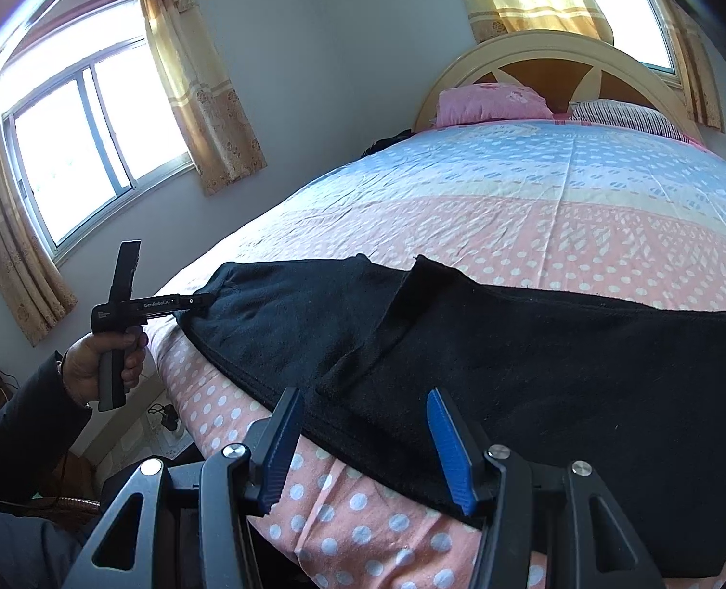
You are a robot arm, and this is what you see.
Query: What's the range from the camera to the pink pillow at pixel (491, 102)?
Result: Maybe 1.08 m.
Query: The point at (430, 70) and the point at (192, 169): which is further from the camera?
Result: The point at (430, 70) is more distant.
Query: How far does the camera sit from the point at (550, 352)?
Result: About 0.14 m from the camera.
Query: nearer the camera? the point at (605, 406) or the point at (339, 94)
Result: The point at (605, 406), by the look of it.
Query: From the point at (429, 135), how far is the pink pillow at pixel (491, 102)?
Result: approx 0.36 m
